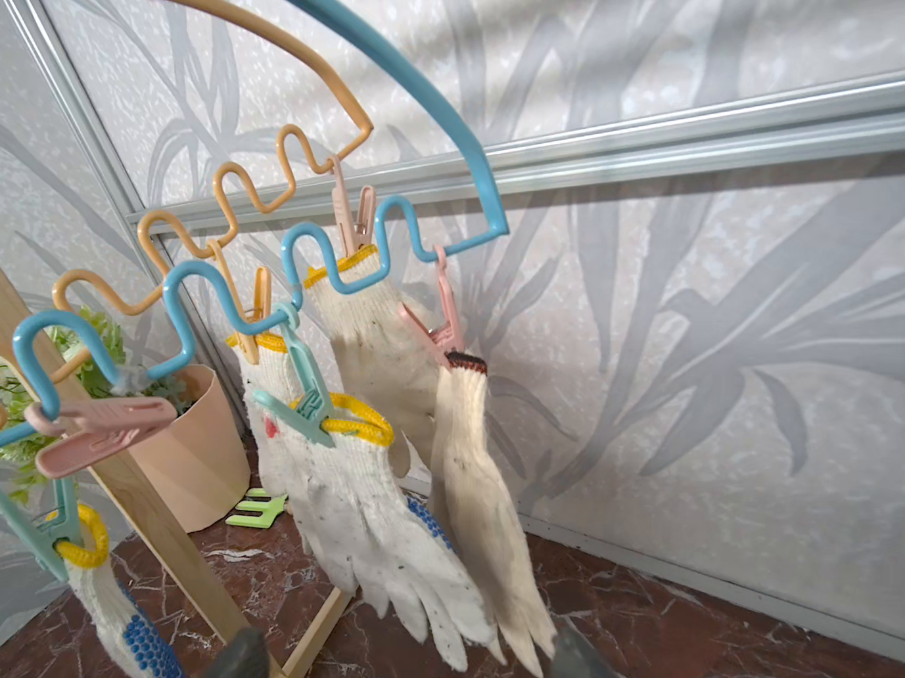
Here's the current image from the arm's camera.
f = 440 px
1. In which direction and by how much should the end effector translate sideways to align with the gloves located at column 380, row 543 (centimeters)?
That's 1.6 cm to the left.
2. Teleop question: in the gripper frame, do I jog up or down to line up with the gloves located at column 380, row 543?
The gripper should go down.
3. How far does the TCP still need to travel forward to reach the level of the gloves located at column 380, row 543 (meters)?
Estimated 0.138 m.
